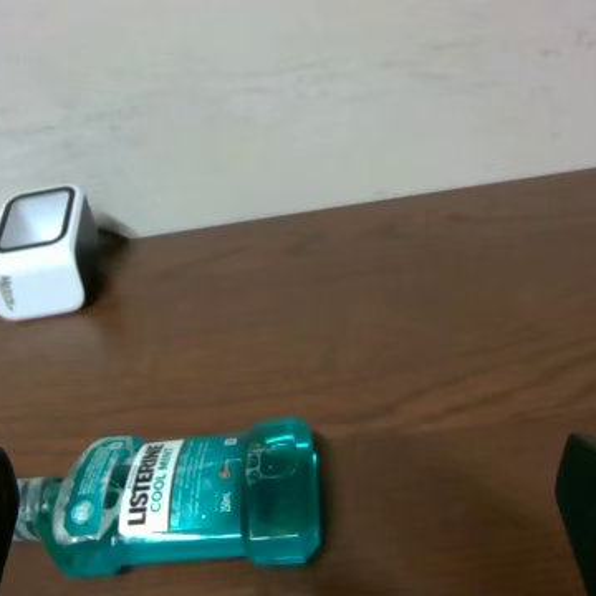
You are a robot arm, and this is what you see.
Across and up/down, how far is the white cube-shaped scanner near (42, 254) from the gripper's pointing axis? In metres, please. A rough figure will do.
left 0.21 m, then down 0.09 m
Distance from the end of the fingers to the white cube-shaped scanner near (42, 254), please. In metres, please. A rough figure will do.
approximately 0.43 m
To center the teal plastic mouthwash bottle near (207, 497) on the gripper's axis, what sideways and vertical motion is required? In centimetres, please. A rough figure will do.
left 3 cm, then down 12 cm
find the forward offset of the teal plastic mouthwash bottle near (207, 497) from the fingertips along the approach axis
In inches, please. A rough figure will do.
approximately 5 in
